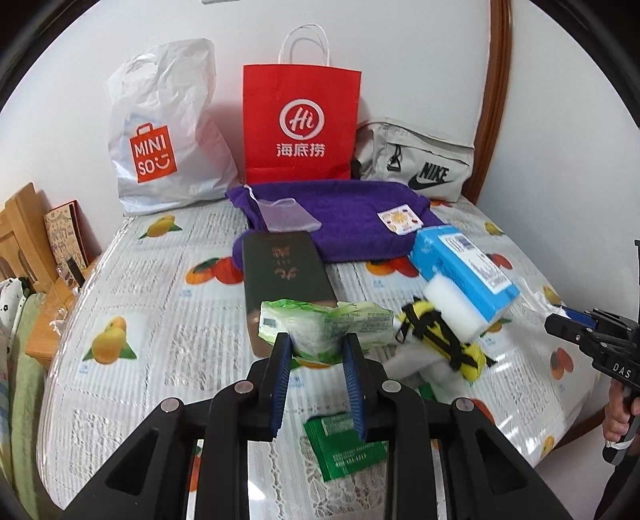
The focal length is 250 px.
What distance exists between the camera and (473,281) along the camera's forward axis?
253 mm

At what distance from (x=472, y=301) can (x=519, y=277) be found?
24.7 cm

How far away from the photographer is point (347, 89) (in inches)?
14.69

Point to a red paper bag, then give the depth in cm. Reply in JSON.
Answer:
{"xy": [300, 124], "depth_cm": 41.0}

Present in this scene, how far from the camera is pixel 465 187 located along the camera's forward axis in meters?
0.718

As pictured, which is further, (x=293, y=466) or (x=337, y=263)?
(x=337, y=263)

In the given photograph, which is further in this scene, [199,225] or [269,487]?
[199,225]

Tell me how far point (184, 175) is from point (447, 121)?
0.728 metres

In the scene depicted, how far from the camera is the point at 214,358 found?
0.716ft

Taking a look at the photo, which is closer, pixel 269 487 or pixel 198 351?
pixel 269 487

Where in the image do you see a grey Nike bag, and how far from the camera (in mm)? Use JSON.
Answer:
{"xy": [416, 164], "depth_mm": 490}

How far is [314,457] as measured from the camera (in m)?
0.160

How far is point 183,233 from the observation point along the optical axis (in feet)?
1.193

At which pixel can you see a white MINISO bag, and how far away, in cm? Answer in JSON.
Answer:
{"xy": [160, 144], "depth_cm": 30.1}

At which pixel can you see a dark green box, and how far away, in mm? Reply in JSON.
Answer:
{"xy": [284, 268], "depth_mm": 231}

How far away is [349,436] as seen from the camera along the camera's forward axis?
17.2cm

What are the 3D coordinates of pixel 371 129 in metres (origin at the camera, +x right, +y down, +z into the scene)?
(0.124, -0.331, 0.466)

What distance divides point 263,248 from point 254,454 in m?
0.196

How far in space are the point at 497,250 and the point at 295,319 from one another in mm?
517

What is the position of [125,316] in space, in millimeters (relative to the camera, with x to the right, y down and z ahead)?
(-235, 47, 233)

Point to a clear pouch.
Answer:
(284,214)

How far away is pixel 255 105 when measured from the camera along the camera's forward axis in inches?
14.59

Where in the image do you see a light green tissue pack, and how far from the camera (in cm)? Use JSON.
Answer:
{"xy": [324, 328], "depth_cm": 11.0}
